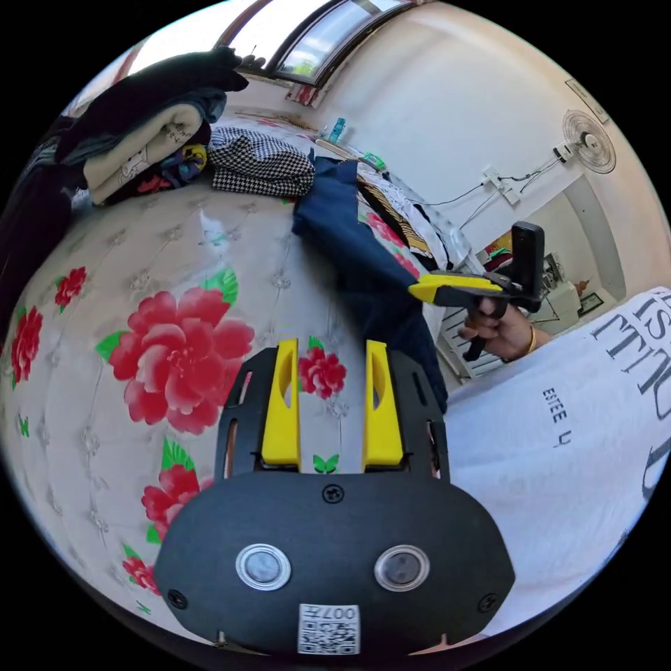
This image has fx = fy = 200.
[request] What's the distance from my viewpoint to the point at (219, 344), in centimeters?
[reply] 21.7 centimeters
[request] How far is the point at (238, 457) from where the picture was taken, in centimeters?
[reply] 5.9 centimeters
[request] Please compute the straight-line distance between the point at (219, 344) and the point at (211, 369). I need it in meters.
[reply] 0.034 meters
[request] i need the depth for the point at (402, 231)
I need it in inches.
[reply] 26.8 inches
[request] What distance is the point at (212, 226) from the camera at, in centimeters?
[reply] 28.4 centimeters
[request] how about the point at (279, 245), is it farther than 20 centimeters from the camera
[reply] Yes
